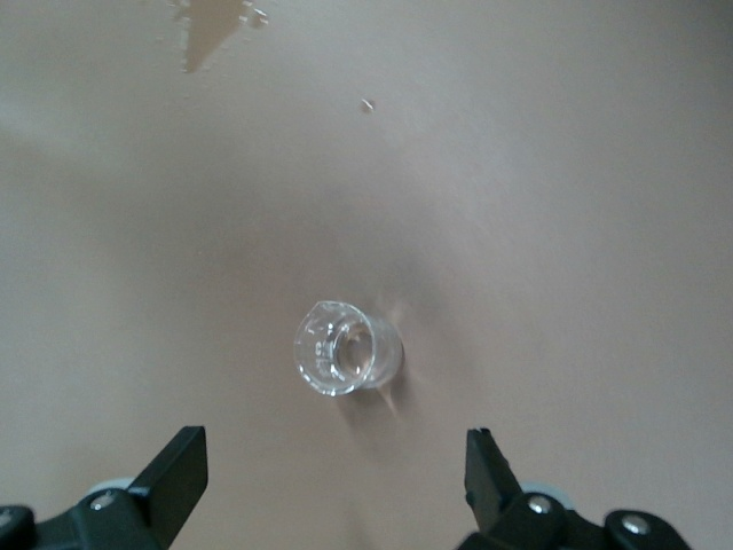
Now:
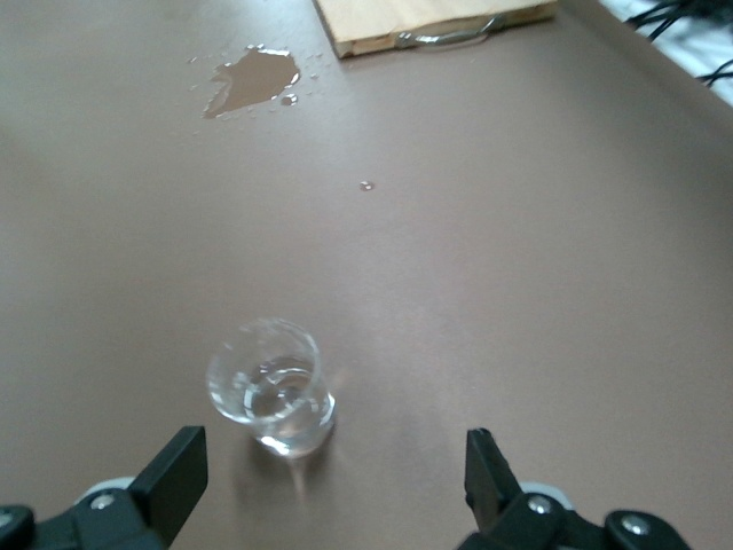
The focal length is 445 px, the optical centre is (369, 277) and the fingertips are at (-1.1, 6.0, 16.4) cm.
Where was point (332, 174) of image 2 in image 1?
[331, 102]
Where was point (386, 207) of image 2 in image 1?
[394, 128]
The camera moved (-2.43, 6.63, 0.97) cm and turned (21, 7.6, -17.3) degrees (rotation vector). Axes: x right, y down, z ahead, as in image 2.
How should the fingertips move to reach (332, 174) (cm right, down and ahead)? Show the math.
In image 1: (331, 102)
Lens distortion: small
Without the rotation = (331, 102) rotated by (-21, -7.6, 17.3) degrees = (303, 258)
Parallax in y = 258 - 174 = 84 px
Pixels from centre = 258 - 277 = -19 px
Depth = (focal length * move down - pixels from centre * move ahead) / parallax = (445 * 6.63 - (-19) * 0.97) / 84 = (2950.35 - (-18.43)) / 84 = 2968.78 / 84 = 35.3 cm
Right of the camera = (x - centre x) * depth / focal length = (332 - 369) * 35.3 / 445 = -2.9 cm
Down from the camera = (y - centre y) * depth / focal length = (174 - 277) * 35.3 / 445 = -8.2 cm
From the fingertips = (right, down, depth) - fingertips = (-2.9, -8.2, 35.3) - (-1.1, 6.0, 16.4) = (-1.8, -14.2, 18.9) cm
Is that point where the fingertips would close? no
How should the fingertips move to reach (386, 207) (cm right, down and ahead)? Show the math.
In image 1: (394, 128)
Lens distortion: small
Without the rotation = (394, 128) rotated by (-21, -7.6, 17.3) degrees = (352, 299)
Parallax in y = 299 - 207 = 92 px
Pixels from centre = 299 - 277 = 22 px
Depth = (focal length * move down - pixels from centre * move ahead) / parallax = (445 * 6.63 - 22 * 0.97) / 92 = (2950.35 - 21.34) / 92 = 2929.01 / 92 = 31.8 cm
Right of the camera = (x - centre x) * depth / focal length = (386 - 369) * 31.8 / 445 = 1.2 cm
Down from the camera = (y - centre y) * depth / focal length = (207 - 277) * 31.8 / 445 = -5.0 cm
From the fingertips = (right, down, depth) - fingertips = (1.2, -5.0, 31.8) - (-1.1, 6.0, 16.4) = (2.3, -11.0, 15.4) cm
Is that point where the fingertips would close? no
